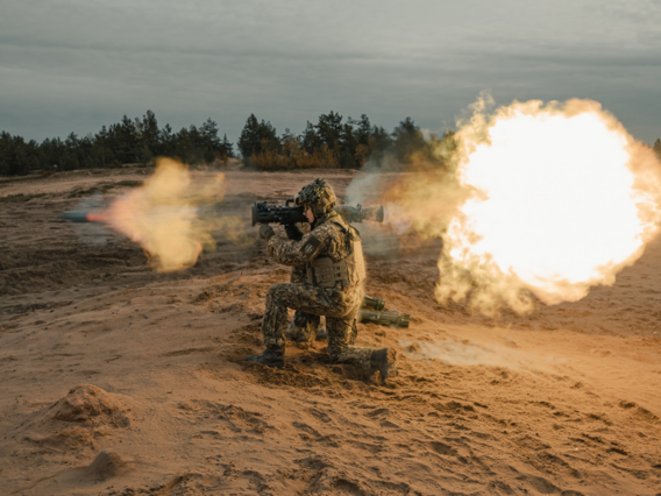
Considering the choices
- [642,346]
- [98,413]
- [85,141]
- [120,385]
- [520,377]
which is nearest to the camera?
[98,413]

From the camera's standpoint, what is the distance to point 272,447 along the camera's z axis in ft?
11.6

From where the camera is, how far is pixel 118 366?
17.3 feet

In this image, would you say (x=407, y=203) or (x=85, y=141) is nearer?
(x=407, y=203)

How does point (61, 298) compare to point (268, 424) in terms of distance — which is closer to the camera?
point (268, 424)

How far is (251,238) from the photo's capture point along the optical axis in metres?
15.3

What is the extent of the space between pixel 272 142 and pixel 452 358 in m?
37.9

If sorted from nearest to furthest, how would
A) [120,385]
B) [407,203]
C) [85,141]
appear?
[120,385]
[407,203]
[85,141]

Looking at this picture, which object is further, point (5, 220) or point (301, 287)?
point (5, 220)

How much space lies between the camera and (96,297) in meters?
8.81

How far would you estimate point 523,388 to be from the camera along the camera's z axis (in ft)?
17.3

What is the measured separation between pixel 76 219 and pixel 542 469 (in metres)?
17.2

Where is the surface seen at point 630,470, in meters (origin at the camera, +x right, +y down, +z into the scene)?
(2.26, 1.68, 3.67)

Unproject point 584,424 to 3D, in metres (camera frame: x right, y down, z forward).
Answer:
(2.30, 1.59, 4.40)

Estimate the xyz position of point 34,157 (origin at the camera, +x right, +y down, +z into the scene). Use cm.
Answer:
(-2738, -834, 4494)

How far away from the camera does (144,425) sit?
3690 mm

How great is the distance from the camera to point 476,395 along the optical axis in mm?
4968

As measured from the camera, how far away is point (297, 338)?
5.96m

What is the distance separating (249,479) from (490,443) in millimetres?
1967

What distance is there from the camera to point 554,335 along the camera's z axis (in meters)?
7.73

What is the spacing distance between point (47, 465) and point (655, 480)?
14.0 ft

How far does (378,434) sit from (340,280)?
177cm

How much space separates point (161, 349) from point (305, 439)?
108 inches
